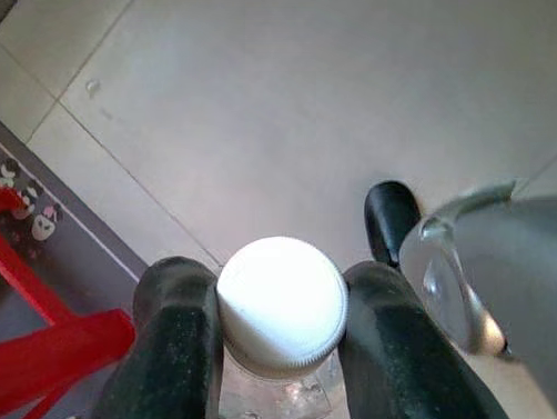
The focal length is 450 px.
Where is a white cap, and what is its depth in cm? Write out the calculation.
Pixel: (283, 297)
Endpoints: (282, 237), (282, 377)
Apparent span = 377 − 237 = 140 px
Physical span ≈ 2.8 cm
Depth = focal length × physical span ÷ apparent span = 450 × 2.8 ÷ 140 = 9.0 cm
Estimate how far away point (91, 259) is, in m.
0.71
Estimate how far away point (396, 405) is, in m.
0.06
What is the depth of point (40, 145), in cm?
71.6
